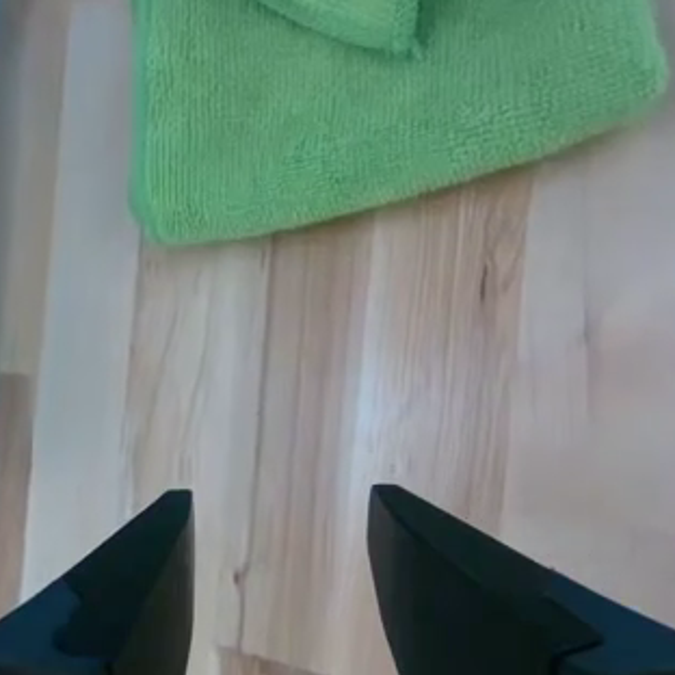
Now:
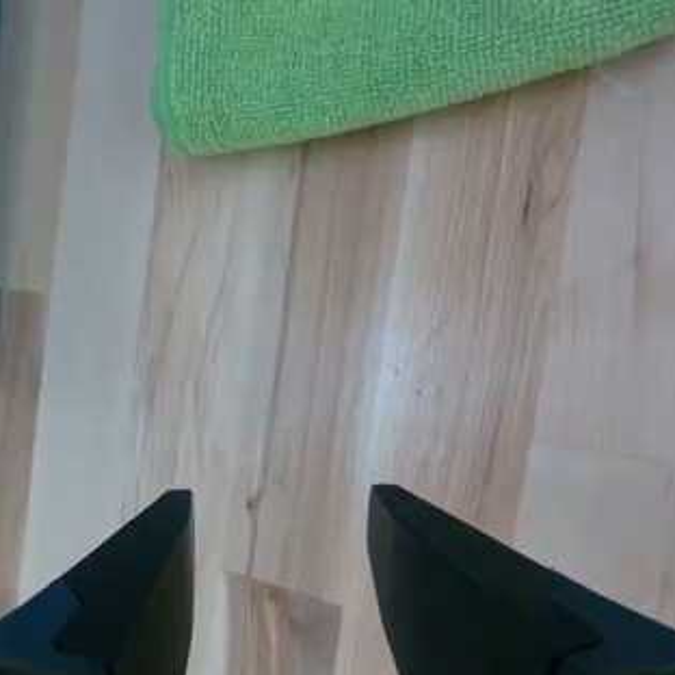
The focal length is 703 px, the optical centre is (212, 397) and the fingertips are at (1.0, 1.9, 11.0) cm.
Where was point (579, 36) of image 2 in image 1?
[519, 139]
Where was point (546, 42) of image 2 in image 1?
[489, 145]
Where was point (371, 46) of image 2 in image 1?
[330, 149]
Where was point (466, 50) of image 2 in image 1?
[417, 153]
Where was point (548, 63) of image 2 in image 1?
[493, 162]
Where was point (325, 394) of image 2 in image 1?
[304, 470]
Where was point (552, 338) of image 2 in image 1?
[515, 413]
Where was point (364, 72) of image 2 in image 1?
[325, 172]
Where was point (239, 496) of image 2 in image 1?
[226, 570]
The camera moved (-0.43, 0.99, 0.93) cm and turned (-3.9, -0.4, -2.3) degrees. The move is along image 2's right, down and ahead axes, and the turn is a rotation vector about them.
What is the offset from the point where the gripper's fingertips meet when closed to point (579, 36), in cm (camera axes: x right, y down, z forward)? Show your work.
Match in image 1: (519, 139)
Lens distortion: small
Without the rotation = (519, 139) rotated by (3.9, 0.4, 2.3) degrees = (545, 96)
Disparity in y = 96 - 36 = 60 px
Pixels from centre = 96 - 397 = -301 px
Depth = (focal length * move down - pixels from centre * move ahead) / disparity = (703 * 0.99 - (-301) * 0.93) / 60 = (695.97 - (-279.93)) / 60 = 975.9 / 60 = 16.3 cm
Right of the camera ≈ 8.6 cm
Down from the camera ≈ -8.5 cm
Offset = (right, down, depth) - fingertips = (8.6, -8.5, 16.3) - (1.0, 1.9, 11.0) = (7.6, -10.4, 5.3) cm
Between the fingers? no
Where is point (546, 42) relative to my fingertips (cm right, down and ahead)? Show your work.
Match in image 1: (489, 145)
Lens distortion: small
Without the rotation = (489, 145) rotated by (3.9, 0.4, 2.3) degrees = (513, 101)
Disparity in y = 101 - 42 = 59 px
Pixels from centre = 101 - 397 = -296 px
Depth = (focal length * move down - pixels from centre * move ahead) / disparity = (703 * 0.99 - (-296) * 0.93) / 59 = (695.97 - (-275.28)) / 59 = 971.25 / 59 = 16.5 cm
Right of the camera = (x - centre x) * depth / focal length = (546 - 212) * 16.5 / 703 = 7.8 cm
Down from the camera = (y - centre y) * depth / focal length = (42 - 397) * 16.5 / 703 = -8.3 cm
Offset = (right, down, depth) - fingertips = (7.8, -8.3, 16.5) - (1.0, 1.9, 11.0) = (6.8, -10.2, 5.5) cm
Between the fingers? no
